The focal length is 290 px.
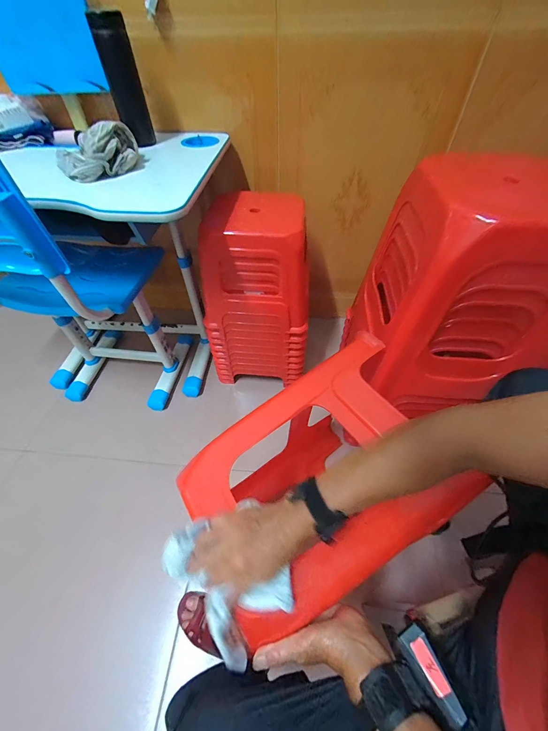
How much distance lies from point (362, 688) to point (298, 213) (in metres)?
0.777

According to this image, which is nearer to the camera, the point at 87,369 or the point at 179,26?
the point at 179,26

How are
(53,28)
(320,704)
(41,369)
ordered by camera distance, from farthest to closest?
1. (41,369)
2. (53,28)
3. (320,704)

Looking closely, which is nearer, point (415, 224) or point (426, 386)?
point (415, 224)

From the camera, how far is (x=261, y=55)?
62.8 cm

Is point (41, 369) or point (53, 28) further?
point (41, 369)

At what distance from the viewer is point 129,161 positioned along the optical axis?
1.872 ft

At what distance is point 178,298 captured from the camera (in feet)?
4.051

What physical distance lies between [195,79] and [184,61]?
0.036 meters

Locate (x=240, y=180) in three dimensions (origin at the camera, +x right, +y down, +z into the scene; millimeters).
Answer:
(-100, -553, 857)

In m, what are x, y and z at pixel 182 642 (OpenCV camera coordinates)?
(-0.212, 0.640, 0.663)

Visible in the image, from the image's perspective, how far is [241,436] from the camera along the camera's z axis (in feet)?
1.594

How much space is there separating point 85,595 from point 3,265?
2.517ft

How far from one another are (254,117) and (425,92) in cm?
40.3

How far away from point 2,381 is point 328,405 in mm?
2133

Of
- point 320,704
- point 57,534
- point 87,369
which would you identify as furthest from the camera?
point 87,369

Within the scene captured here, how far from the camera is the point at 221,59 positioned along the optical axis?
655 millimetres

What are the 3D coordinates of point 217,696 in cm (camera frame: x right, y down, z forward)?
(-5.7, 33.7, 29.2)

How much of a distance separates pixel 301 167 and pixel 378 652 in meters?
1.289

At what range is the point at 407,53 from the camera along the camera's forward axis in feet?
1.686

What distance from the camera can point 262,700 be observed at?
28.7cm

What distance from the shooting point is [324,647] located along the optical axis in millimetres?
308

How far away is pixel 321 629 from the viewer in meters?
0.320
